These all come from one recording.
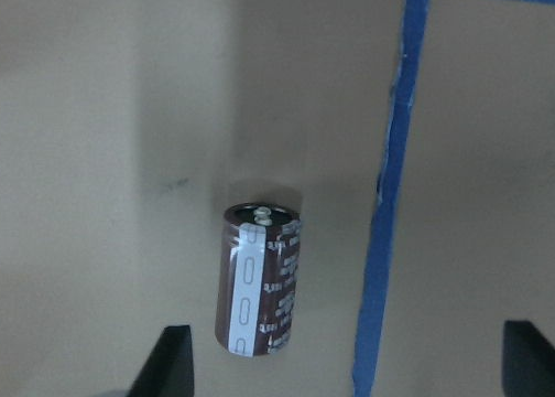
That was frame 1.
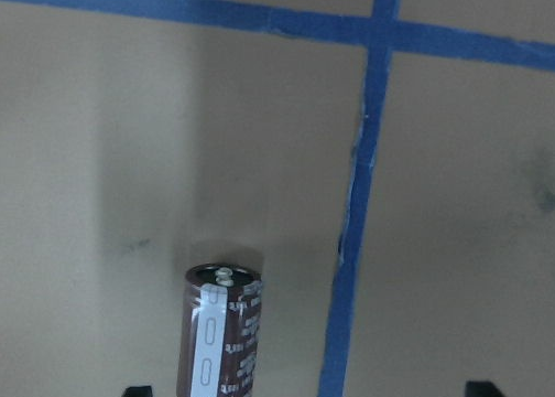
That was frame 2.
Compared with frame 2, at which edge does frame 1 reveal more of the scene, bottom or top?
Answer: bottom
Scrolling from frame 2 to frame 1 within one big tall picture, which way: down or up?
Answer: down
